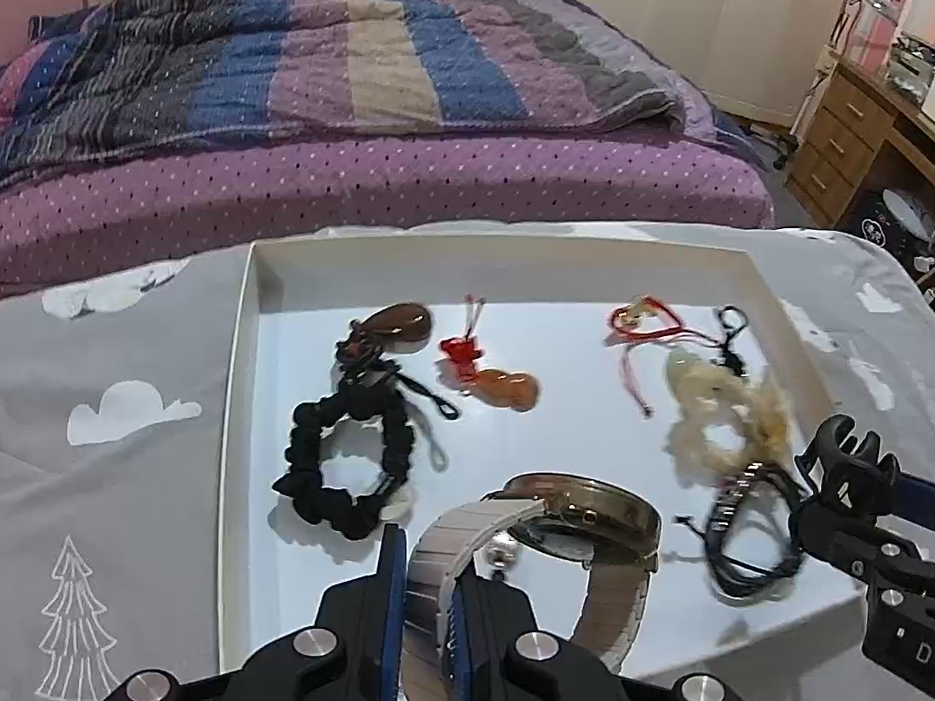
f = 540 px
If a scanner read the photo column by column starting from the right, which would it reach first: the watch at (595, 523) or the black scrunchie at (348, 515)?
the watch

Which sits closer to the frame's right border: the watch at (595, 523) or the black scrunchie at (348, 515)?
the watch

